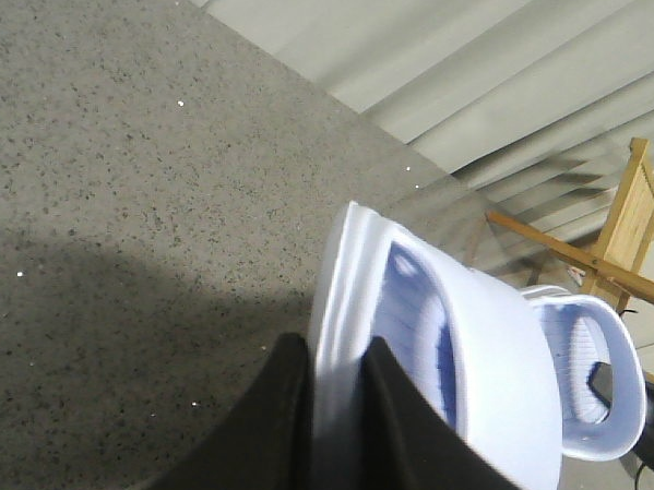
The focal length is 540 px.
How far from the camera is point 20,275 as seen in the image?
0.768 ft

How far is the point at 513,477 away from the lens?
138mm

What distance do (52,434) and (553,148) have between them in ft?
2.917

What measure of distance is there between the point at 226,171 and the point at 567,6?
429 millimetres

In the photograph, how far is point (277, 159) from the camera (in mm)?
448

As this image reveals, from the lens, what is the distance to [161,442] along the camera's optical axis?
0.852 feet

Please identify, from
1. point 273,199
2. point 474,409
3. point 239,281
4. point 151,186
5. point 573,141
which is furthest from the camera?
point 573,141

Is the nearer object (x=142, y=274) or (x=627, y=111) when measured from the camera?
(x=142, y=274)

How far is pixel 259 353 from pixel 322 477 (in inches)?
9.77

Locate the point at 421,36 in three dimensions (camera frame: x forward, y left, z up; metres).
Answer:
(0.547, -0.098, 0.215)

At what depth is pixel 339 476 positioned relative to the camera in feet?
0.315

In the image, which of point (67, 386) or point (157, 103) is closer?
point (67, 386)

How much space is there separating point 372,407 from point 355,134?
0.543 metres

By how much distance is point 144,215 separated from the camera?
304mm

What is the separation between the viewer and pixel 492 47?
60.3 cm

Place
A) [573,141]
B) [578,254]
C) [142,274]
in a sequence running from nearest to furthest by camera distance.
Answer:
[142,274]
[578,254]
[573,141]

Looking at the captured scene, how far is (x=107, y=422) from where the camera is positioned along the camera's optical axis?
24.2 cm

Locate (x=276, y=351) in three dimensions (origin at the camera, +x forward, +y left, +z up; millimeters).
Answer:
(103, 9, -20)

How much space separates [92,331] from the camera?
0.826 ft

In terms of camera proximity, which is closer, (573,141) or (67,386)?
(67,386)

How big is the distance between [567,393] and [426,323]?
0.131 meters

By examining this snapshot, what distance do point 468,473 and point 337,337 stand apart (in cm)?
3.9

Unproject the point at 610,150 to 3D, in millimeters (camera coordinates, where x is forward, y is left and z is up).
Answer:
(983, -520, 174)
